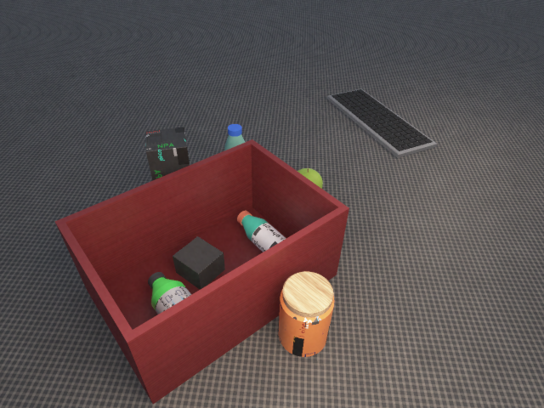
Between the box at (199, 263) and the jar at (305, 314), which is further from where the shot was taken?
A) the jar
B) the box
B
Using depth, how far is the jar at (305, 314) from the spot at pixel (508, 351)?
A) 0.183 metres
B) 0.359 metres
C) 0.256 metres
B
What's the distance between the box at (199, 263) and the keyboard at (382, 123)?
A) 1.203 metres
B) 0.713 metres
B
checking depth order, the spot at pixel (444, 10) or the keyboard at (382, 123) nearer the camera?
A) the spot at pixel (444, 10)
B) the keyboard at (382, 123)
B
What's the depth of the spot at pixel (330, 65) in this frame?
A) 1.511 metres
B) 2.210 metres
A
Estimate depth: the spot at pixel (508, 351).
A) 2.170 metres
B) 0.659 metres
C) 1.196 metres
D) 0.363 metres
B
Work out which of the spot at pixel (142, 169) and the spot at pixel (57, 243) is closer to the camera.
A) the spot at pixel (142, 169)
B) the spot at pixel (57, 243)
B
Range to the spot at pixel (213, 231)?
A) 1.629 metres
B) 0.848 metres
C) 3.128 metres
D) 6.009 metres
B
